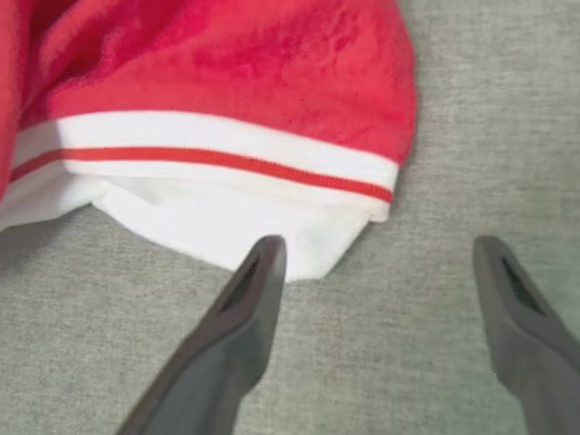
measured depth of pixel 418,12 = 5.1 inches
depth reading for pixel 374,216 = 4.6 inches
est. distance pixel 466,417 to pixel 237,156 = 3.5 inches
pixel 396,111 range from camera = 4.7 inches
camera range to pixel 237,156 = 4.6 inches
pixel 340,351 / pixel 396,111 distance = 2.6 inches
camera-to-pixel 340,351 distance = 5.0 inches
